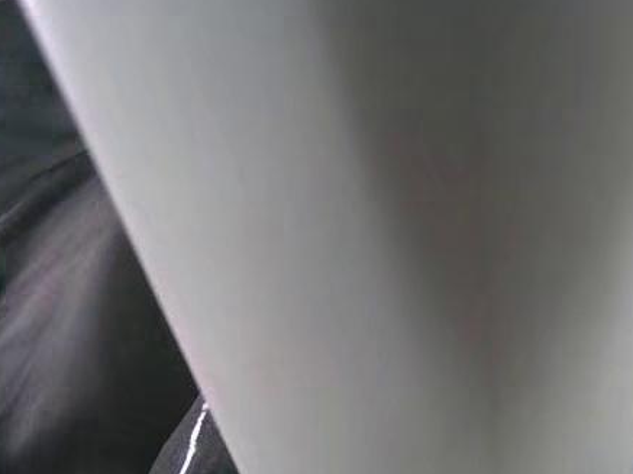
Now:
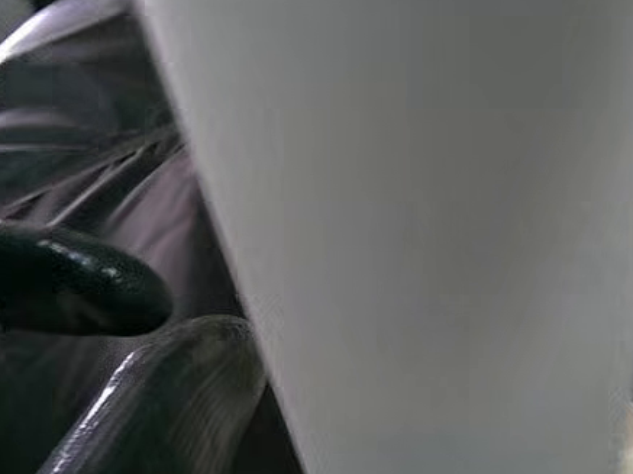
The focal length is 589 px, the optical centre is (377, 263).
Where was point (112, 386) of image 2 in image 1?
on the gripper
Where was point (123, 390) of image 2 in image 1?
on the gripper
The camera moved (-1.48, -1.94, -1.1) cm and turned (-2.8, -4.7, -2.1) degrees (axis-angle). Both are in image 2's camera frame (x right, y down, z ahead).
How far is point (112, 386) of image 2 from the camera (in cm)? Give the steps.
Same point in image 1: it moves with the camera, so can't triangulate
Depth by eye ~ 7.5 cm
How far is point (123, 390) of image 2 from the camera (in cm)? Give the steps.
Same point in image 1: it moves with the camera, so can't triangulate
Depth by eye ~ 7.0 cm
